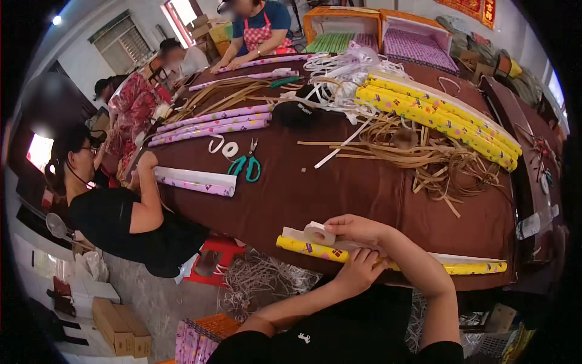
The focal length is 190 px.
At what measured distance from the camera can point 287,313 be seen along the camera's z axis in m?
0.329

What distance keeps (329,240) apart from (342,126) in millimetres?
351

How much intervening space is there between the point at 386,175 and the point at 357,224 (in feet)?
0.655

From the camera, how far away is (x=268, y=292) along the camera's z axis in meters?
1.064

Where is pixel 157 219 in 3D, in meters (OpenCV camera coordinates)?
(-0.449, 0.123, 0.501)

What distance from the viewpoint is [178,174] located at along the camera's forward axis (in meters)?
0.596

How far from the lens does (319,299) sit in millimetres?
325

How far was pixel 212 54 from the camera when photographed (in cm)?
310.4

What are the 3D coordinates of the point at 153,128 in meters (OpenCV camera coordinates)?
(-0.791, -0.313, 0.823)

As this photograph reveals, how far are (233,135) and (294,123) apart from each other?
22.1cm

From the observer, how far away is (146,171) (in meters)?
0.544

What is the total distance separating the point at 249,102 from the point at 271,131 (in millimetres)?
206

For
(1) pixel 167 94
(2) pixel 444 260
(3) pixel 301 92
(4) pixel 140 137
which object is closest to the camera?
(2) pixel 444 260

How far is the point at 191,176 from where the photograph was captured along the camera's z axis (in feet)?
1.890

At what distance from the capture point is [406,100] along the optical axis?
0.480 m

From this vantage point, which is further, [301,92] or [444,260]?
[301,92]

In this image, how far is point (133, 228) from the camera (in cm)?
42.0

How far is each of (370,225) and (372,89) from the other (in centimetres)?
45.8

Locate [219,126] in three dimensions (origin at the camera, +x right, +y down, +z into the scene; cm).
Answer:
(-27.3, -21.5, 65.4)

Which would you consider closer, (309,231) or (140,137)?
(309,231)

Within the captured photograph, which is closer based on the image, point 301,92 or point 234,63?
point 301,92

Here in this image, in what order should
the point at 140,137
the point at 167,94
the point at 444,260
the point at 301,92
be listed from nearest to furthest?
the point at 444,260, the point at 301,92, the point at 140,137, the point at 167,94

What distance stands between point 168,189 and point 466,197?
1.012m
